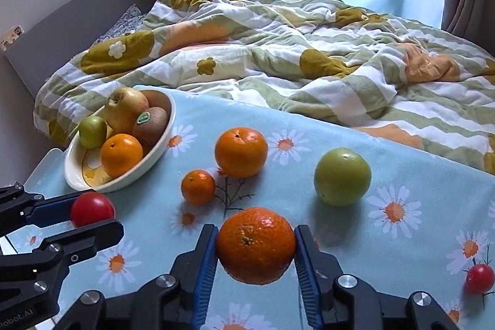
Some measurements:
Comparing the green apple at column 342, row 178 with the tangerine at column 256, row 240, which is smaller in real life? The tangerine.
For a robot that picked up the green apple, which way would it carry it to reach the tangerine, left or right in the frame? Left.
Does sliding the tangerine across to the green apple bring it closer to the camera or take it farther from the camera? Farther.
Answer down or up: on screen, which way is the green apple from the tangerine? Up.
